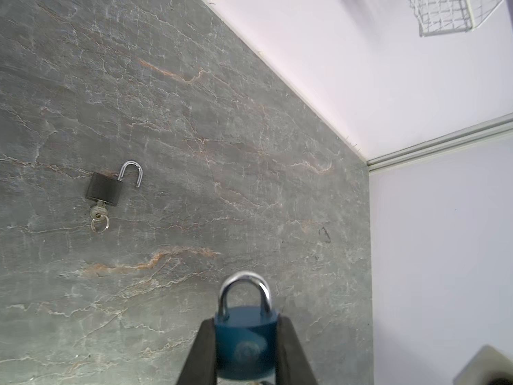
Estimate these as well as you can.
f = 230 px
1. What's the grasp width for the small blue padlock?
The estimated width of the small blue padlock is 2.3 cm.
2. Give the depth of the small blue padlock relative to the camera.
The distance between the lens and the small blue padlock is 8.7 cm.
